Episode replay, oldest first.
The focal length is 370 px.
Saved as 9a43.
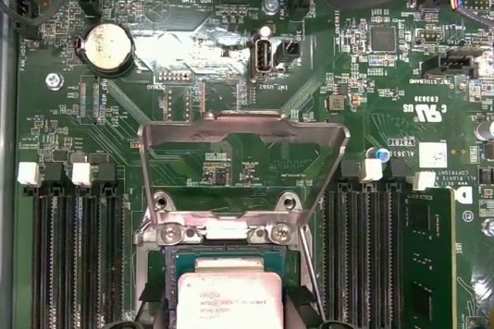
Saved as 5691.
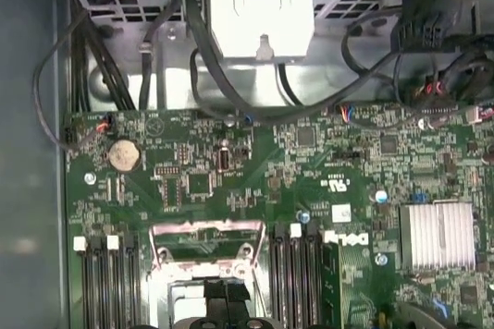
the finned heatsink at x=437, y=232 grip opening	0.048 metres
